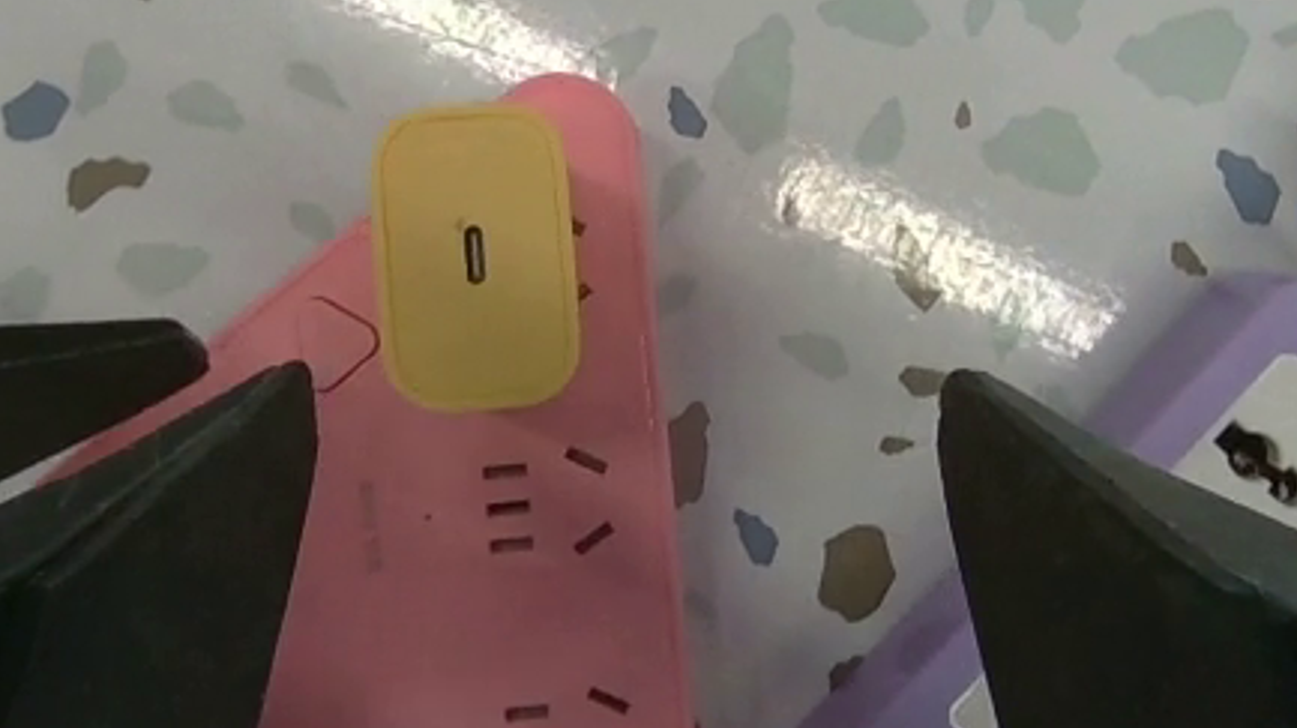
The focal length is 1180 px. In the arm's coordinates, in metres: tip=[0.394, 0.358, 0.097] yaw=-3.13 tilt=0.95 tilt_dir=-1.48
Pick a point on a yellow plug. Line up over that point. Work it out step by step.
Yellow plug: at (474, 247)
Going straight down, the gripper lands at: (660, 383)
Error right in the picture ≈ -0.022 m
Error up in the picture ≈ 0.019 m
Picture right, in the arm's axes = (cos(yaw), sin(yaw)) = (cos(-3.13), sin(-3.13)) = (-1.000, -0.012)
Picture up, in the arm's axes = (-sin(yaw), cos(yaw)) = (0.012, -1.000)
Move = error right × picture right + error up × picture up = -0.022 × (-1.000, -0.012) + 0.019 × (0.012, -1.000) = (0.022, -0.019) m
New position = tip + move = (0.394, 0.358) + (0.022, -0.019) = (0.416, 0.339) m
Length of the move = √(0.022² + (-0.019)²) = 0.029 m
Lined up before the move (within 0.02 m)? 0.029 ≥ 0.02, so no
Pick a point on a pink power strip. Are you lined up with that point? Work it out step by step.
Pink power strip: at (480, 675)
Going straight down, the gripper lands at: (660, 383)
Error right in the picture ≈ -0.031 m
Error up in the picture ≈ -0.051 m
Picture right, in the arm's axes = (cos(yaw), sin(yaw)) = (cos(-3.13), sin(-3.13)) = (-1.000, -0.012)
Picture up, in the arm's axes = (-sin(yaw), cos(yaw)) = (0.012, -1.000)
Move = error right × picture right + error up × picture up = -0.031 × (-1.000, -0.012) + (-0.051) × (0.012, -1.000) = (0.030, 0.051) m
New position = tip + move = (0.394, 0.358) + (0.030, 0.051) = (0.424, 0.409) m
Length of the move = √(0.030² + 0.051²) = 0.059 m
Lined up (within 0.02 m)? 0.059 ≥ 0.02, so no
